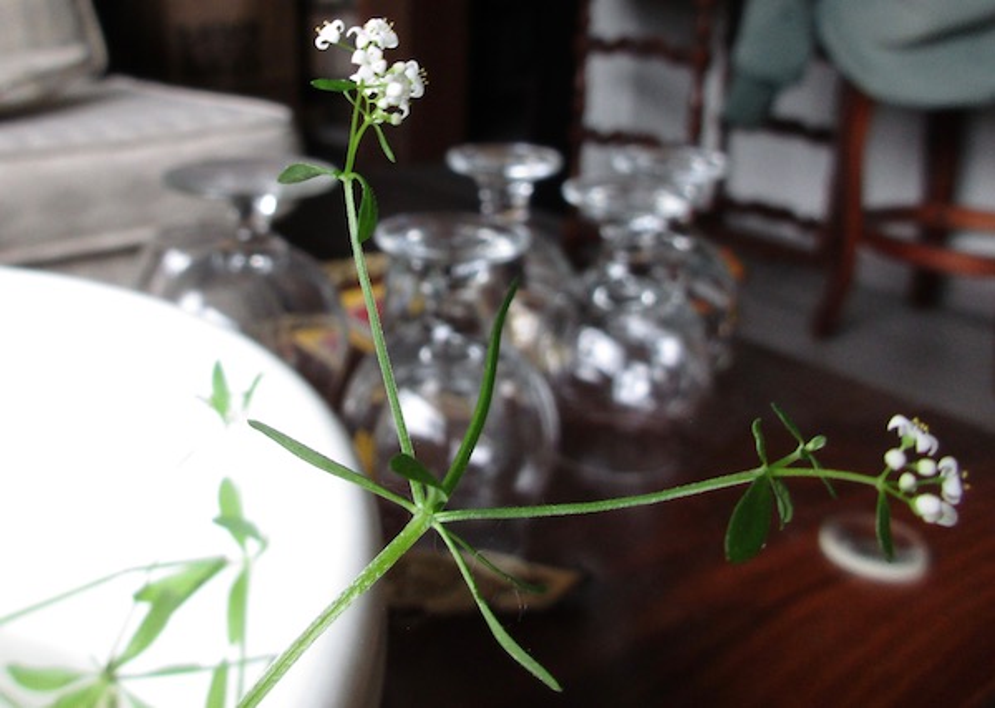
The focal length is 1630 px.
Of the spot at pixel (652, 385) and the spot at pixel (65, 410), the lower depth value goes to the spot at pixel (65, 410).
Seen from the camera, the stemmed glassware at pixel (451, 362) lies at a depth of fifty-eight centimetres.
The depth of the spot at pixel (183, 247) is sixty-six centimetres.
